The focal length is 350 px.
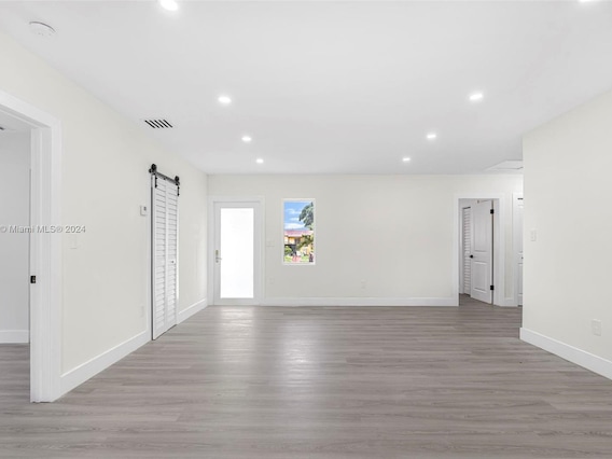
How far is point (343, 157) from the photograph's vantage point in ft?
17.6

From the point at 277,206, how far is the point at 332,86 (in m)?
3.94

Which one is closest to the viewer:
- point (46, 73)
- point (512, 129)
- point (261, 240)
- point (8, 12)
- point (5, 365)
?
point (8, 12)

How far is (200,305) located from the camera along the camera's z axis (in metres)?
6.10

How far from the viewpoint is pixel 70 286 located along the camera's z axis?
276 centimetres

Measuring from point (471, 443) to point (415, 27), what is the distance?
2528 mm

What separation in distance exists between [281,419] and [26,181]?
421 cm

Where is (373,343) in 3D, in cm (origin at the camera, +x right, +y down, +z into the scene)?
(80, 136, 420)

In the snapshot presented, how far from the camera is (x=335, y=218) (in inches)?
266

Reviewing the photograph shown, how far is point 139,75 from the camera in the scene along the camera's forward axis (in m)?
2.68

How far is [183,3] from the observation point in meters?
1.88

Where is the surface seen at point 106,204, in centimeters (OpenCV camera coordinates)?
(-191, -24, 326)

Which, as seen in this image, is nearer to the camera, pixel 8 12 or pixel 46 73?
pixel 8 12

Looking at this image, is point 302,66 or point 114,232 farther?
point 114,232

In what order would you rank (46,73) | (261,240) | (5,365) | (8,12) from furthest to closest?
(261,240)
(5,365)
(46,73)
(8,12)

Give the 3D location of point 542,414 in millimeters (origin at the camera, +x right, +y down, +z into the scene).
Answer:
(1659, 1301, 2526)

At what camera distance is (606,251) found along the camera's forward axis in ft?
10.6

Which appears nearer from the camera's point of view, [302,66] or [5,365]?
[302,66]

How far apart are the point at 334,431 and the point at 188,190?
14.6 ft

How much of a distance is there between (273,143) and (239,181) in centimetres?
229

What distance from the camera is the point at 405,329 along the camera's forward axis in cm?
492

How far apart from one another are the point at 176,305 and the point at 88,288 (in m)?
2.12

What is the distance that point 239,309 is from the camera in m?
6.18
